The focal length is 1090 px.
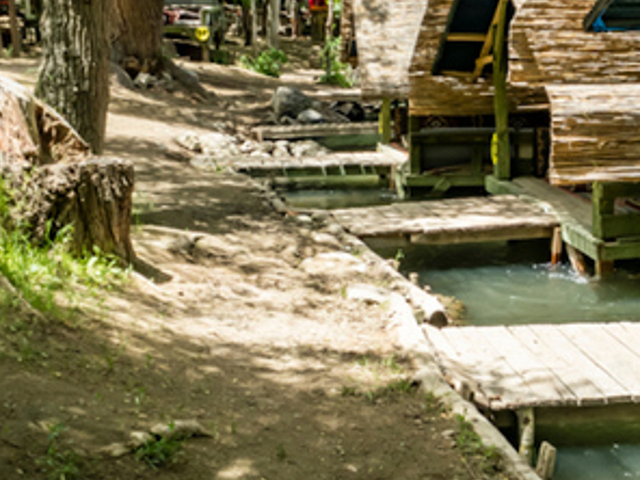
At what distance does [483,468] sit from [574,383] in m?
1.77

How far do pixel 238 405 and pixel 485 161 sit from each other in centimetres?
1004

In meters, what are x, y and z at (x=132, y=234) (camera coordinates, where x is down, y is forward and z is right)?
(-0.03, 9.66, -1.59)

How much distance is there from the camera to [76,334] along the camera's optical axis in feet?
22.1

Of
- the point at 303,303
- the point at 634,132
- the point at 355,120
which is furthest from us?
the point at 355,120

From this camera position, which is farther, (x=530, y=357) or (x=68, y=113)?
(x=68, y=113)

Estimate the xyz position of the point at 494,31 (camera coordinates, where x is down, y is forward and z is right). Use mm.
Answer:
(-2702, 14316, 2278)

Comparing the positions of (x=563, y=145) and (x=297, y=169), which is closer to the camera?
(x=563, y=145)

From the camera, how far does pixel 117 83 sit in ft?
66.6

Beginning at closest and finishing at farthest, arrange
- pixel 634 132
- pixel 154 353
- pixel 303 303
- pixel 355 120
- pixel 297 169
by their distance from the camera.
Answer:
pixel 154 353 → pixel 303 303 → pixel 634 132 → pixel 297 169 → pixel 355 120

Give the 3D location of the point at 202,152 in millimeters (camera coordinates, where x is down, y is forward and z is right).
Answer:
(-1281, 16741, -1720)

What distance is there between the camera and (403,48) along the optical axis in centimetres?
1627

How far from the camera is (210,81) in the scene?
2496cm

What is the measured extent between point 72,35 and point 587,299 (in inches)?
220

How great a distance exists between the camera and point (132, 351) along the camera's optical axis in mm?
6859

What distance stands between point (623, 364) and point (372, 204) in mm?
8276

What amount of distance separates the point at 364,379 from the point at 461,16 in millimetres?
8554

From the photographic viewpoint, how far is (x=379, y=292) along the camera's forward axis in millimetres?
9273

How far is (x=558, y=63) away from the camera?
31.1ft

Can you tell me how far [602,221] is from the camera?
37.3ft

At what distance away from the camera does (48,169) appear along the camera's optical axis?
7991 mm

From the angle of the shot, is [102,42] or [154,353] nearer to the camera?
[154,353]

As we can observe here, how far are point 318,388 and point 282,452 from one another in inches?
46.7
